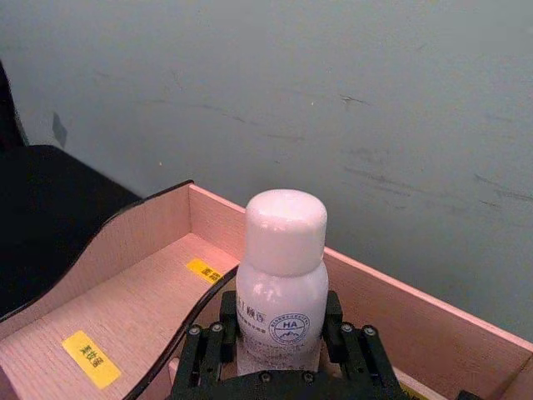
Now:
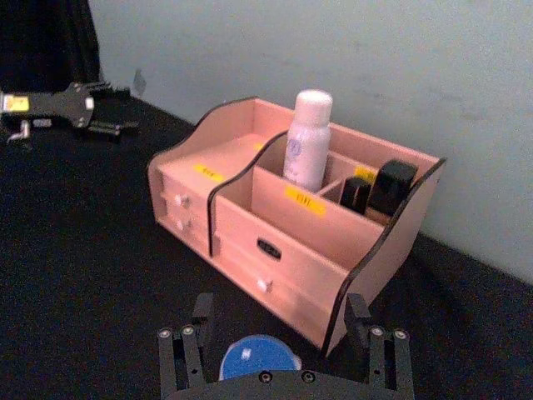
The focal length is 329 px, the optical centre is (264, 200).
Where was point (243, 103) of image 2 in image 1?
[167, 196]
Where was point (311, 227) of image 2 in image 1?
out of view
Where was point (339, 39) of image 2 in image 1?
[316, 89]
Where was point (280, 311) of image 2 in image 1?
out of view
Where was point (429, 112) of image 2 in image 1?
[475, 214]
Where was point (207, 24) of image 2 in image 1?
[127, 60]
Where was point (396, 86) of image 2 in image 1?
[416, 167]
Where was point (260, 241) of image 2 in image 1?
out of view
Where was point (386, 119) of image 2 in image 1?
[398, 215]
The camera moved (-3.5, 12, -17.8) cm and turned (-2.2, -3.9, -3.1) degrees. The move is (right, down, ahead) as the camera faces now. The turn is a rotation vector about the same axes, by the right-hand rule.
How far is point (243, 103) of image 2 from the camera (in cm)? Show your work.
Same point in image 1: (167, 196)
Lens distortion: small
Without the rotation = (167, 196) rotated by (2.2, 3.9, 3.1) degrees = (191, 179)
Shift in y = 179 − 103 = 76 px
Pixels from centre = 179 − 200 = -21 px
Depth = (focal length × move down − pixels from centre × move ahead) ÷ shift = (329 × 12 − (-21) × (-17.8)) ÷ 76 = (3948 − 373.8) ÷ 76 = 3574.2 ÷ 76 = 47.0 cm
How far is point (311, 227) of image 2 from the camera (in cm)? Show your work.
Same point in image 1: out of view, so can't triangulate
Depth ≈ 34.3 cm
